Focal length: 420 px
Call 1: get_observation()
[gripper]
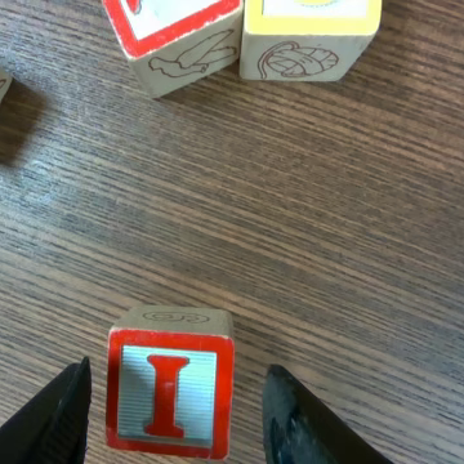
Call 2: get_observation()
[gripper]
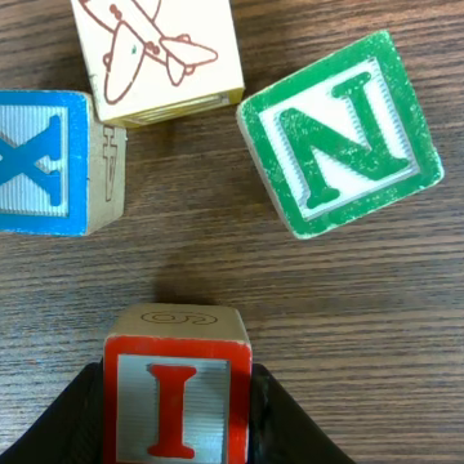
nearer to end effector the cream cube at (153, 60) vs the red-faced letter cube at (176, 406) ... the red-faced letter cube
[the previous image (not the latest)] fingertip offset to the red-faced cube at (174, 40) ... 0.0 inches to the left, then 2.8 inches up, then 1.3 inches forward
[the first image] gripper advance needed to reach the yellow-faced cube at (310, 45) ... 1.4 inches
